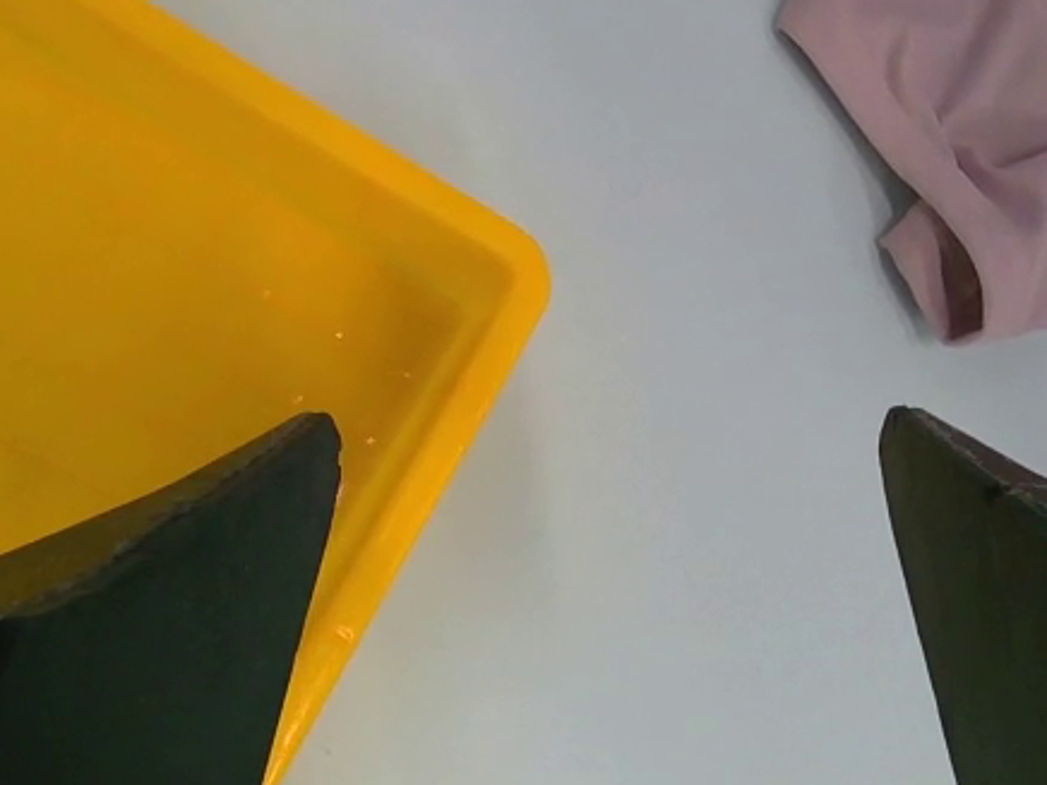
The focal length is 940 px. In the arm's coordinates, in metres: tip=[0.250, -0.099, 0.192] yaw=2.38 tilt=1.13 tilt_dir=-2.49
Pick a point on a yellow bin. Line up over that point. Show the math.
Yellow bin: at (121, 253)
Spot straight below the gripper: (451, 485)
Error right in the image ~ -0.109 m
Error up in the image ~ 0.072 m
Image right, in the arm's axes = (cos(yaw), sin(yaw)) = (cos(2.38), sin(2.38)) = (-0.724, 0.690)
Image up, in the arm's axes = (-sin(yaw), cos(yaw)) = (-0.690, -0.724)
Move = error right * image right + error up * image up = -0.109 * (-0.724, 0.690) + 0.072 * (-0.690, -0.724) = (0.029, -0.127) m
Goal = tip + move = (0.250, -0.099) + (0.029, -0.127) = (0.279, -0.226) m
Distance to move = sqrt(0.029**2 + (-0.127)**2) = 0.130 m
Lined up before moving (within 0.02 m)? 0.130 >= 0.02, so no
